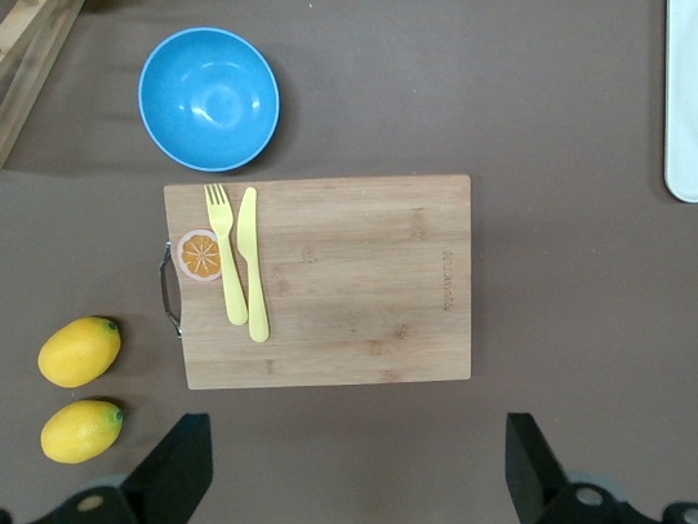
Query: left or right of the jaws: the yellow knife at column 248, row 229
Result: Left
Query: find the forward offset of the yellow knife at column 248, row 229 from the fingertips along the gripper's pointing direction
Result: 38.0 centimeters
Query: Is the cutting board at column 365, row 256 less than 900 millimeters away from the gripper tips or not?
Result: Yes
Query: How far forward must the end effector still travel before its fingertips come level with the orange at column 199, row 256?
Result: 38.2 centimeters
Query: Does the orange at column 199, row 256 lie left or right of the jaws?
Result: Left
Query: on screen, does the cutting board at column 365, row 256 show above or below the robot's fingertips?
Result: Above
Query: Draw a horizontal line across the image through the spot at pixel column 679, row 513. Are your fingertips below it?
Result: No
